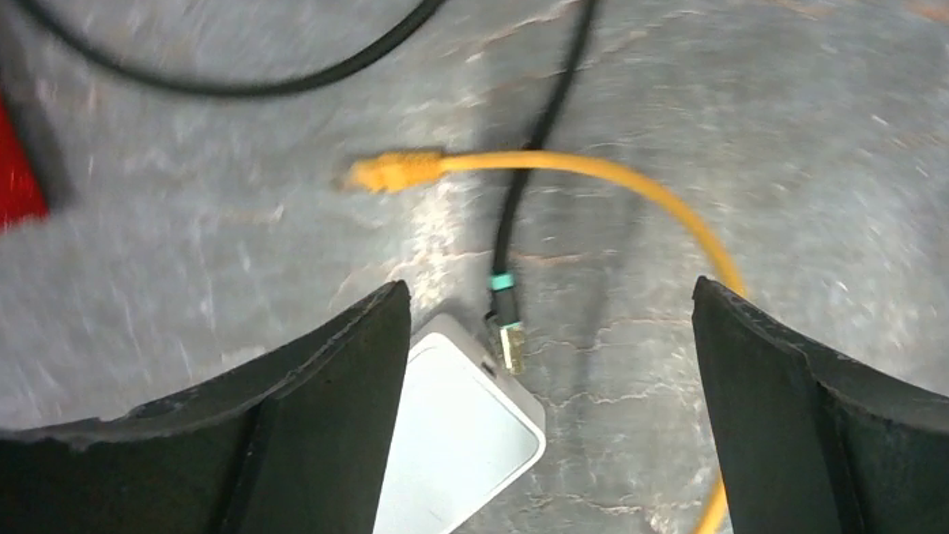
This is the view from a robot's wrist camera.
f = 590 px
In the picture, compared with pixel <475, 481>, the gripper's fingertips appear higher.
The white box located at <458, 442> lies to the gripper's left.
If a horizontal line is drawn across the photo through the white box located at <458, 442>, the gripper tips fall above it.
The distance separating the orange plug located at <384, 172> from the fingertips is 4.5 inches.
